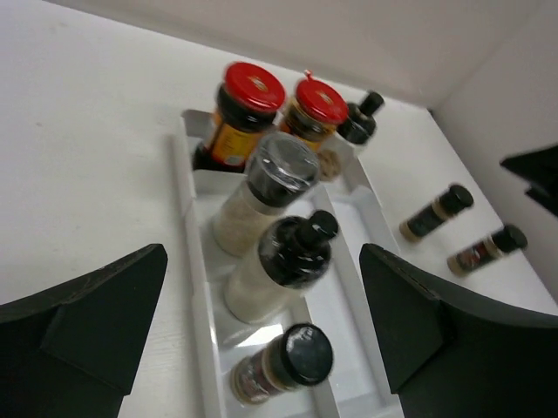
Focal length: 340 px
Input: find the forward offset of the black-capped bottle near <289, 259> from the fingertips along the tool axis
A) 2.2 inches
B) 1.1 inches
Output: A
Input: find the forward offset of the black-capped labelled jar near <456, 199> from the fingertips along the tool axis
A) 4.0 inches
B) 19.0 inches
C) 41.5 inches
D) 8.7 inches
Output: D
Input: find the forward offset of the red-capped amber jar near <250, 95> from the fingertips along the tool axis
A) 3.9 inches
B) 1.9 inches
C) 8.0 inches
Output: C
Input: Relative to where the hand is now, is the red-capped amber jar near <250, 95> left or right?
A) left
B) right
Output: A
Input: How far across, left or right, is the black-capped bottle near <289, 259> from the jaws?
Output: Right 0.7 inches
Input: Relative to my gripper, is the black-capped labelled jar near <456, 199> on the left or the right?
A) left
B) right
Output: B
